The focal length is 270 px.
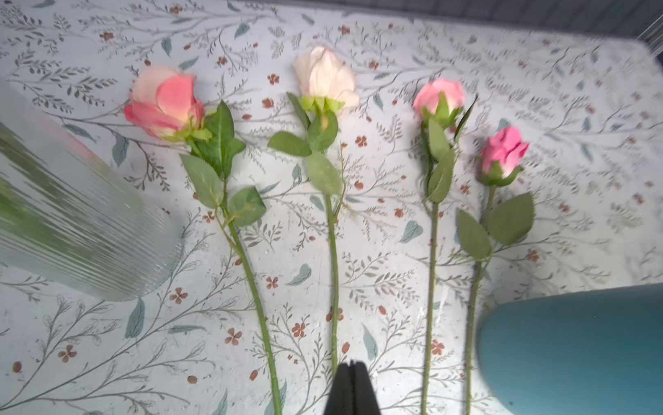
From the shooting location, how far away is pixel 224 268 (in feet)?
0.90

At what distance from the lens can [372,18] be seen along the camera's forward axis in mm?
453

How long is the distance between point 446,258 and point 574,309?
12.7 cm

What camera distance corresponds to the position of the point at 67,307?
24.8 centimetres

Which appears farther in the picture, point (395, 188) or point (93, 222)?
point (395, 188)

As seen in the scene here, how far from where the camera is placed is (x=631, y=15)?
51.4cm

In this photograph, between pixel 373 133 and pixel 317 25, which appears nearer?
pixel 373 133

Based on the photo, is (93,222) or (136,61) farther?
(136,61)

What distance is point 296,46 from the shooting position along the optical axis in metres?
0.41

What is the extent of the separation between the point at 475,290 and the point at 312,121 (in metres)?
0.26

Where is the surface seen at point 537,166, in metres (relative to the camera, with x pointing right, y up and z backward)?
(0.286, 0.053, -0.364)

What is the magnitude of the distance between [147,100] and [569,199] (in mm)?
506

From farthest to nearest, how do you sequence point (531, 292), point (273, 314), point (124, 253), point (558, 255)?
point (558, 255) > point (531, 292) > point (273, 314) > point (124, 253)

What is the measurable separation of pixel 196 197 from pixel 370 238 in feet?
0.62

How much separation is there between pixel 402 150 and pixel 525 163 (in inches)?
6.96

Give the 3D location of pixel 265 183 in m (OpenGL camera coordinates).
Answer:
(-0.072, 0.024, -0.315)

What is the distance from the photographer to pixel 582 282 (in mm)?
299

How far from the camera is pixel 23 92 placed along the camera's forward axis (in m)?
0.33

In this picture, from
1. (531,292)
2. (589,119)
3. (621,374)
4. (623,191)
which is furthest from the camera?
(589,119)

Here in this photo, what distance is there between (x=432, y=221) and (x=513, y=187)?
0.427ft

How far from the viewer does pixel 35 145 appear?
153 millimetres

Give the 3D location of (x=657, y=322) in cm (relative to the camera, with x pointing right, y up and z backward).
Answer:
(17.0, -5.6, -12.9)

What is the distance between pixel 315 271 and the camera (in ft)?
0.92
